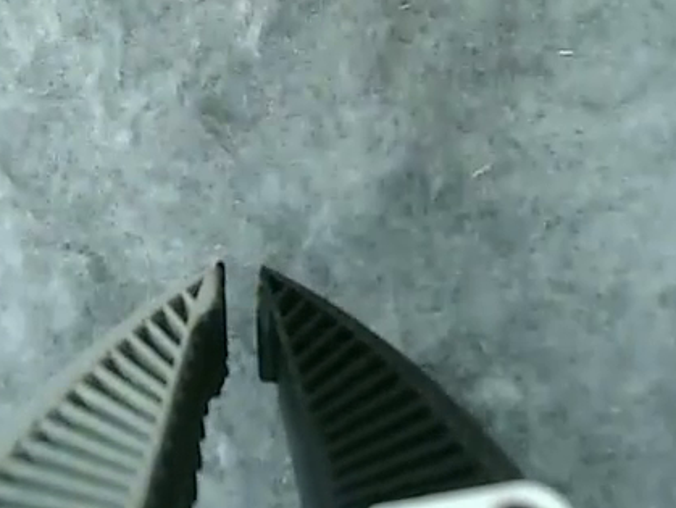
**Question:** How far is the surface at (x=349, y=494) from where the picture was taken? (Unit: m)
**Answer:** About 0.087 m from the camera.

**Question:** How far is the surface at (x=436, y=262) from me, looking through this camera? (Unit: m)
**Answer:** 0.158 m or so.

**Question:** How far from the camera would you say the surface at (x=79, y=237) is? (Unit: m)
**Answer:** Estimated at 0.160 m.

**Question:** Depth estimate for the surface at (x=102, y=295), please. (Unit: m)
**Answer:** 0.157 m from the camera.

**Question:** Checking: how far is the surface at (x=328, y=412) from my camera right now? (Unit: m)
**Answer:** About 0.100 m from the camera.

